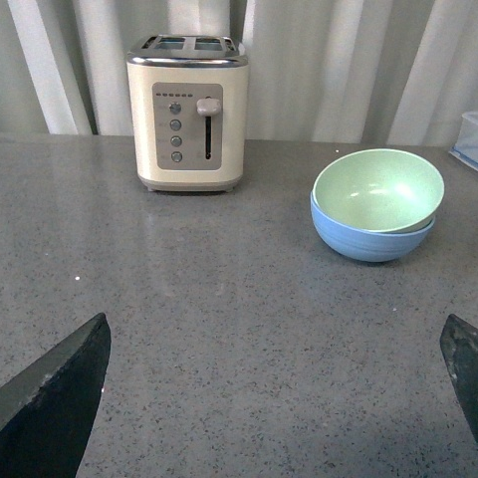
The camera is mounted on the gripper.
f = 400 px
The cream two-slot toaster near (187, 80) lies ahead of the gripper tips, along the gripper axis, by 42.2 cm.
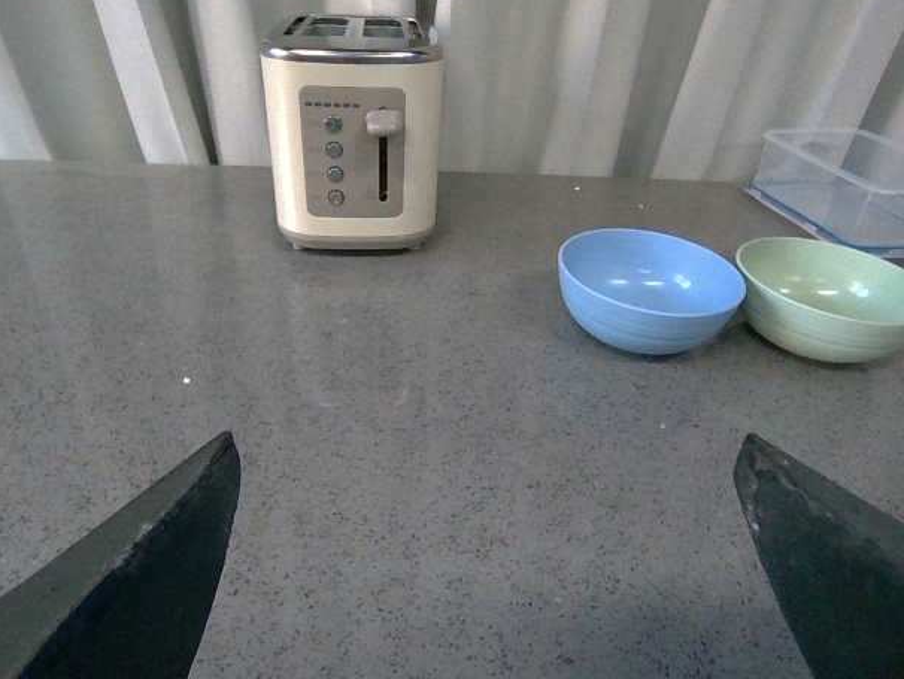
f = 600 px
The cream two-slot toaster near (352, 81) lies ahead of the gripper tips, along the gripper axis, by 42.0 cm.
